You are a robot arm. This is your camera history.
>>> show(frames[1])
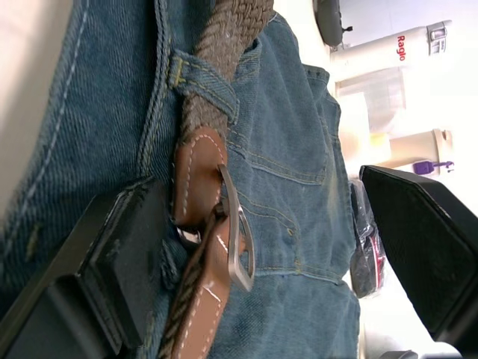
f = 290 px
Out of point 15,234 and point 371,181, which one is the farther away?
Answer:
Point 371,181.
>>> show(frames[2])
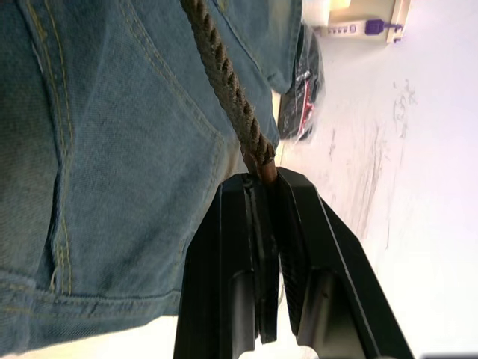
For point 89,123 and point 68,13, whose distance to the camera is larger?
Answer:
Point 89,123.
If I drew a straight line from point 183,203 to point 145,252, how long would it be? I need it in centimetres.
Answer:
5.1 cm.
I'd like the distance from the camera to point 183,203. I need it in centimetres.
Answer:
23.8 cm.
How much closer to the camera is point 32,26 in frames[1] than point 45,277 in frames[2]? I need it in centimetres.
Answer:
5.1 cm.
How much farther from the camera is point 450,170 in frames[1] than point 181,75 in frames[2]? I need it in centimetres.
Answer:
31.3 cm.
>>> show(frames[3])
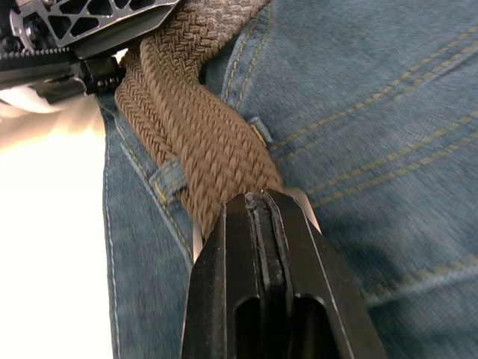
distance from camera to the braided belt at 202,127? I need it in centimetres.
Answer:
11.4 cm.
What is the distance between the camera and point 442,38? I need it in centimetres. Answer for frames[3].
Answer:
11.7 cm.
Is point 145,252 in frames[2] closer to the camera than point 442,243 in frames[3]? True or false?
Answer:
False.
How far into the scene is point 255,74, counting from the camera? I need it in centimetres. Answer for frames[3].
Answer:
14.0 cm.
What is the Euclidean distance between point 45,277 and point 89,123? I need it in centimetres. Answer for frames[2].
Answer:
7.4 cm.
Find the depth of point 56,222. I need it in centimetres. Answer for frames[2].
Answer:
13.4 cm.
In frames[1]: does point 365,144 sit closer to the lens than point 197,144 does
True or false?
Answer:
False.
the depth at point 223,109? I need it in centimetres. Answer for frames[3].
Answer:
12.1 cm.
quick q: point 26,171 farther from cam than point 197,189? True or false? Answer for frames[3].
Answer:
True.
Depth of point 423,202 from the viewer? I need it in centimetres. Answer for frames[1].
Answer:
6.9 cm.
